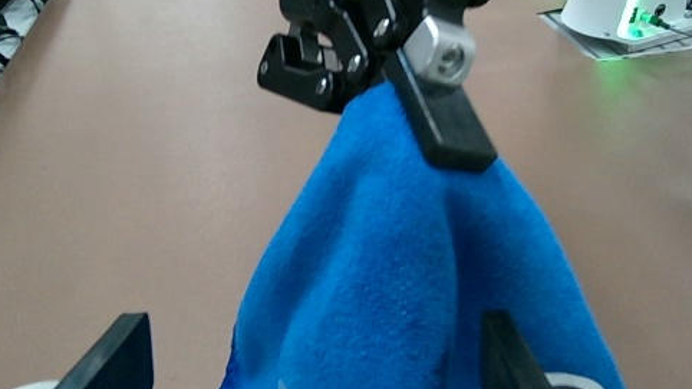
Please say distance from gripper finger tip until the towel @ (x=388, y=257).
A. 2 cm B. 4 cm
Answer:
B.
